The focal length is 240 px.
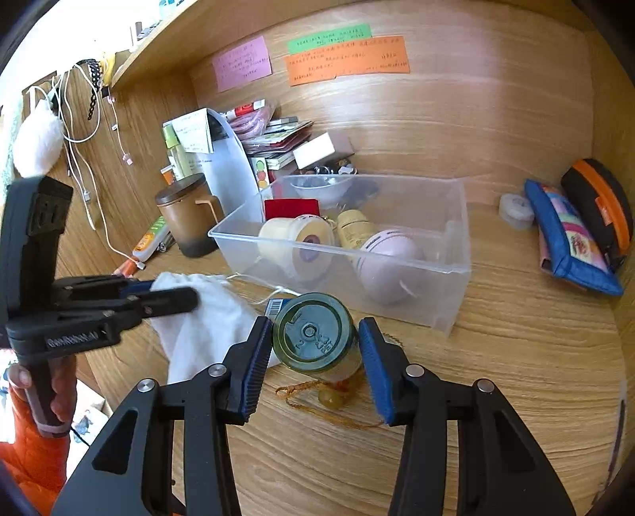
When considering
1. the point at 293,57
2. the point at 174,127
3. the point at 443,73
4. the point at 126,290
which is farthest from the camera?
the point at 174,127

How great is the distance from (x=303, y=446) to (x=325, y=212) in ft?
1.013

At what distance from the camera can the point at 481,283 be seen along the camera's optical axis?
8.56 inches

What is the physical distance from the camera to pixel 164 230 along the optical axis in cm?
40.9

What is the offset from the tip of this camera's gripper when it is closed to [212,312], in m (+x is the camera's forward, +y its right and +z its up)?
(0.044, -0.078, 0.000)

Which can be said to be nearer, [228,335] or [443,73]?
[228,335]

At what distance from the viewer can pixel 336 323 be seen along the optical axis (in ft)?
0.370

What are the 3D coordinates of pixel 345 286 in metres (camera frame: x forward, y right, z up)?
(0.211, 0.027, -0.019)

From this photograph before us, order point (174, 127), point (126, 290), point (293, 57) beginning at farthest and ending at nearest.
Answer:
point (174, 127), point (293, 57), point (126, 290)

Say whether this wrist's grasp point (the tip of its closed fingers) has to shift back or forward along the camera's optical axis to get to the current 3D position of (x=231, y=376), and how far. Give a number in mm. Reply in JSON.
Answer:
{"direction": "back", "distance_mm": 54}

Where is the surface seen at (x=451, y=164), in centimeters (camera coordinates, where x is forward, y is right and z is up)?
(32.0, 21.7, 15.7)

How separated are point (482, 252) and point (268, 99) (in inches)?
17.37

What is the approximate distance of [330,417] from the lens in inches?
6.09

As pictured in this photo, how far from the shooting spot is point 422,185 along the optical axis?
26.2 centimetres

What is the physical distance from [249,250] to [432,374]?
8.11 inches

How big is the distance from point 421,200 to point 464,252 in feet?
0.487

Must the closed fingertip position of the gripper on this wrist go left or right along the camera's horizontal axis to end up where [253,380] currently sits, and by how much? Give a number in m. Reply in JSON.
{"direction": "left", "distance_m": 0.022}

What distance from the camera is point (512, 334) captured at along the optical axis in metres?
0.163

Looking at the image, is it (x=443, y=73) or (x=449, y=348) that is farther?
(x=443, y=73)

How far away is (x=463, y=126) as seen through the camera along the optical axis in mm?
271

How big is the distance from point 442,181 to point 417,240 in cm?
8.2

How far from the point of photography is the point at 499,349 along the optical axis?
15.8cm

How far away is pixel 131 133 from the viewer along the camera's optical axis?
0.336 metres

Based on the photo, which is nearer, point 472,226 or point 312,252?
point 312,252

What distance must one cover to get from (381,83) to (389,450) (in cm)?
43.7

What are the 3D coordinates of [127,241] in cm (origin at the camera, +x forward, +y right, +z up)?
(38.6, -37.1, 4.6)

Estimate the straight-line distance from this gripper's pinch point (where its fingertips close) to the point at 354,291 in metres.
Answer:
0.089
